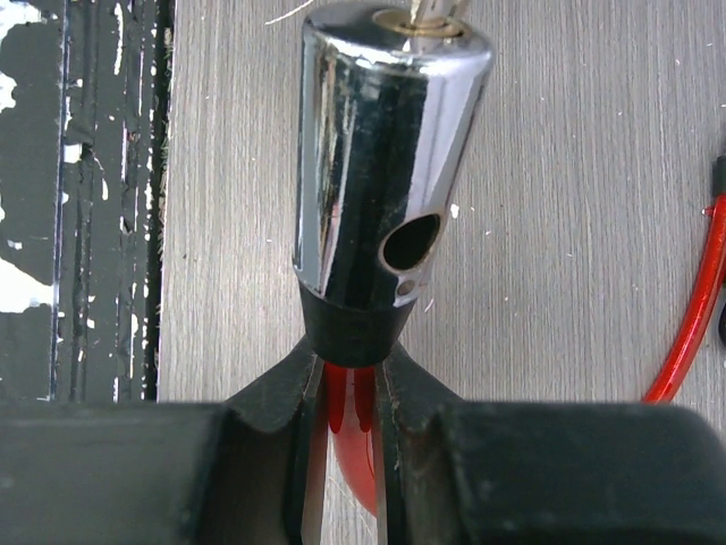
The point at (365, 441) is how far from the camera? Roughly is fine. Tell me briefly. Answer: 12cm from the camera.
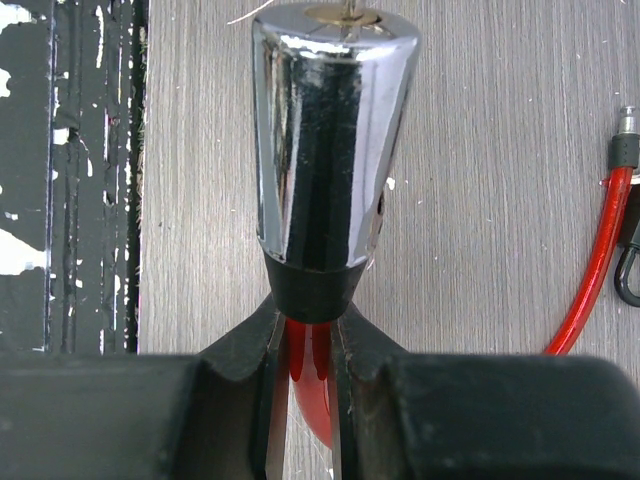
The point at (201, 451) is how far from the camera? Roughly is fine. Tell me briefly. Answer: 4cm from the camera.
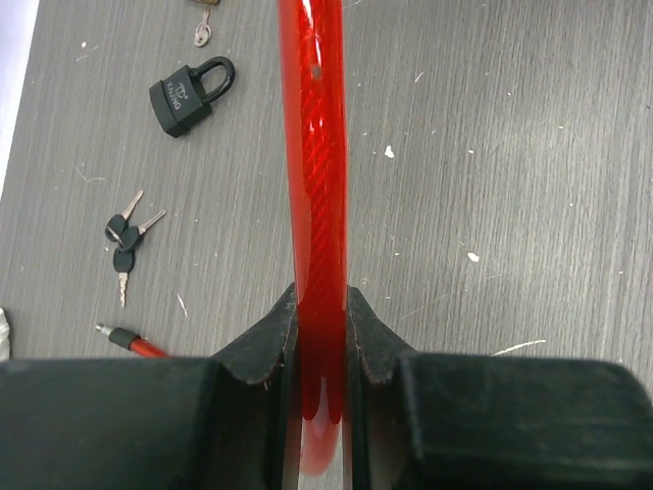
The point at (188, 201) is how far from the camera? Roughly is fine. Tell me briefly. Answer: 40cm from the camera.
